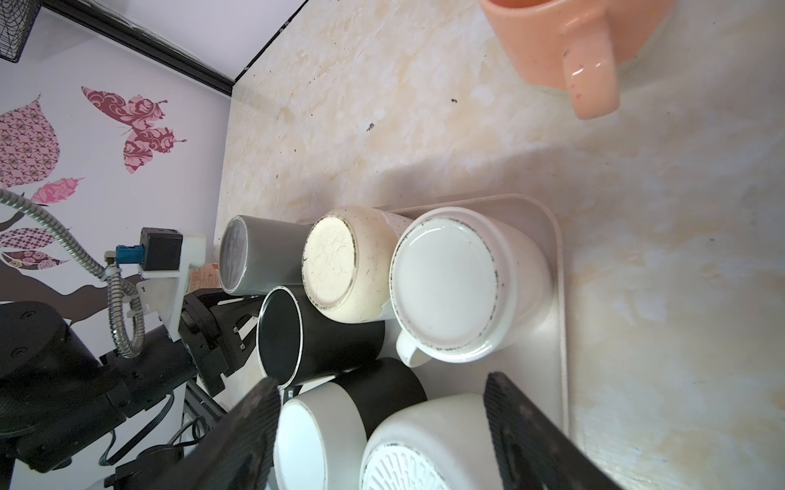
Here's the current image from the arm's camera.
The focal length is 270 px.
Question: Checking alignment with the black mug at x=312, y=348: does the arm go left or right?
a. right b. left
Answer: b.

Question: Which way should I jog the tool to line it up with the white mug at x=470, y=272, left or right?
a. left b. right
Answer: b.

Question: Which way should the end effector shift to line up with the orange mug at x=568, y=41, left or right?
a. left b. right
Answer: b.

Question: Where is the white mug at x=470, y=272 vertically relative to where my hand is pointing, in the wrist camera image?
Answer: Up 0.5 cm.

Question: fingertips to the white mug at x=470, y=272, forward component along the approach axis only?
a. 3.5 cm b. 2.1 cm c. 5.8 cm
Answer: c.

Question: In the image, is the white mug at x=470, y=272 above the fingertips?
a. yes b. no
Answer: a.

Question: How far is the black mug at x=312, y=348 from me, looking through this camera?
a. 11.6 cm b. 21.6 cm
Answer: b.

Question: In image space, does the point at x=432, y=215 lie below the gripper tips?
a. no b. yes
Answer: a.

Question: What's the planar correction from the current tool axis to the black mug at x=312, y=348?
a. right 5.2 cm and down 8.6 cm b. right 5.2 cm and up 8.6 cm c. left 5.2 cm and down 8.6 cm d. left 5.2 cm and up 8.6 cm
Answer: c.

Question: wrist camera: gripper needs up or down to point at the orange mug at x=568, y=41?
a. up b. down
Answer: a.

